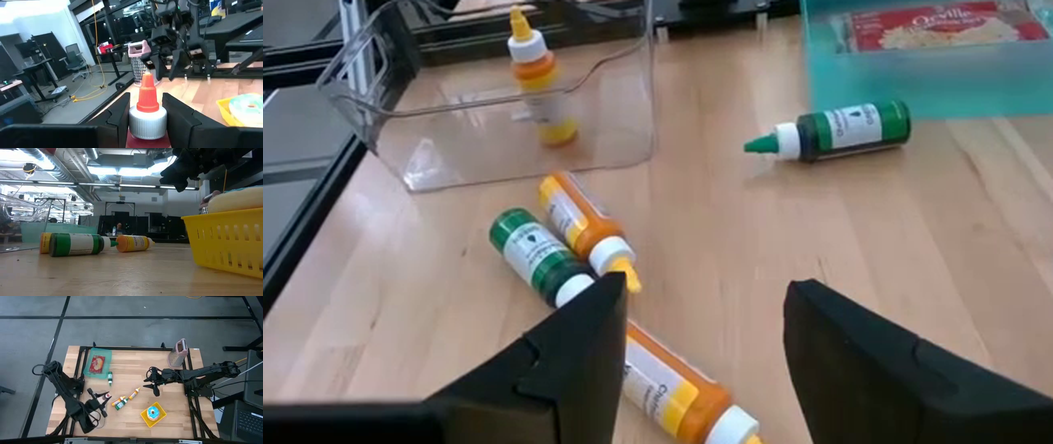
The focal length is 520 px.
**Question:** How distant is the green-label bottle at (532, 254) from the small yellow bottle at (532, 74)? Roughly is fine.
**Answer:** The real-world distance between the small yellow bottle at (532, 74) and the green-label bottle at (532, 254) is approximately 180 mm.

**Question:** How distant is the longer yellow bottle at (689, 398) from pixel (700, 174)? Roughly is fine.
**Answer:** The real-world distance between pixel (700, 174) and the longer yellow bottle at (689, 398) is approximately 200 mm.

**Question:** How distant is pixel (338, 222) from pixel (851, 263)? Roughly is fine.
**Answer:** The real-world distance between pixel (851, 263) and pixel (338, 222) is approximately 409 mm.

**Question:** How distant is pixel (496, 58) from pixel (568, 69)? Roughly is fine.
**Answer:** The real-world distance between pixel (568, 69) and pixel (496, 58) is approximately 103 mm.

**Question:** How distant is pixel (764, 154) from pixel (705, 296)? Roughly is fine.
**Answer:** The real-world distance between pixel (705, 296) and pixel (764, 154) is approximately 142 mm.

